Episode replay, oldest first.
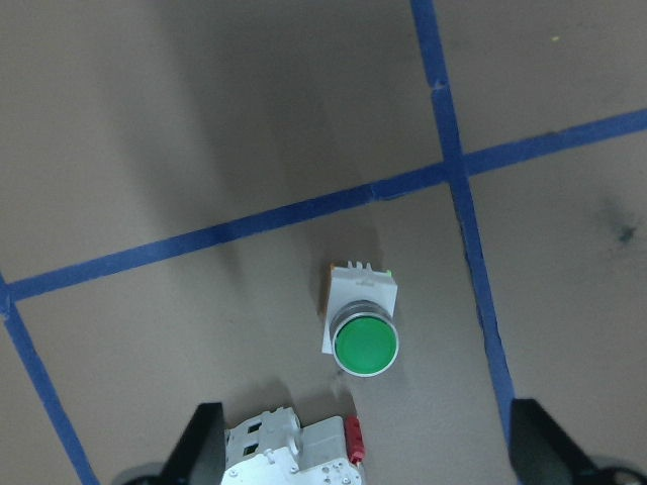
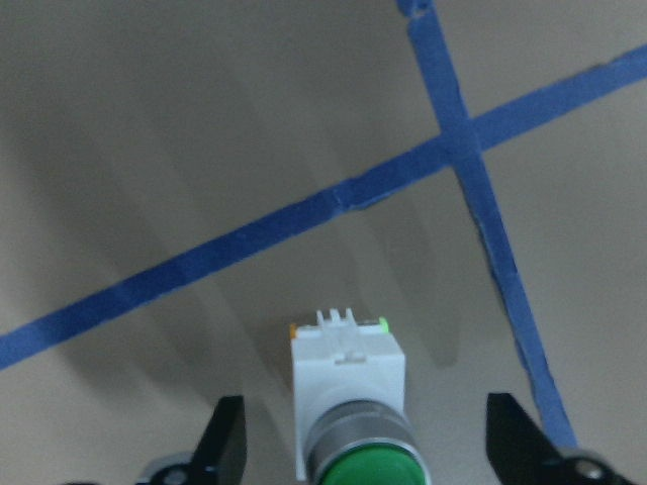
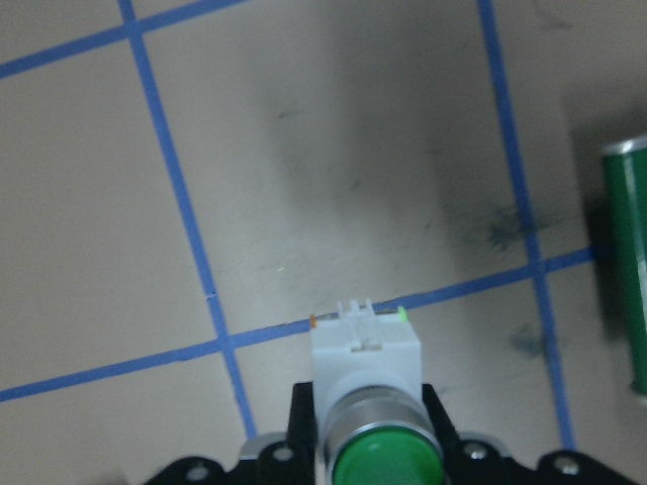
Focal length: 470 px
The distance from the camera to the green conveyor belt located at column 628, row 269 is 28.0 centimeters.
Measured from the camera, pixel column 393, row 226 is 34.8 centimeters away.
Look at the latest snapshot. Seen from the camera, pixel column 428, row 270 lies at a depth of 35.1 centimeters.
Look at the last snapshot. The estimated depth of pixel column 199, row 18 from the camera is 33.1 centimeters.
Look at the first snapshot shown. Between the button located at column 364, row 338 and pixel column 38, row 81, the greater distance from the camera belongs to pixel column 38, row 81.
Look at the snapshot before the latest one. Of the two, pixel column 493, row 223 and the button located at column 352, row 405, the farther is pixel column 493, row 223.
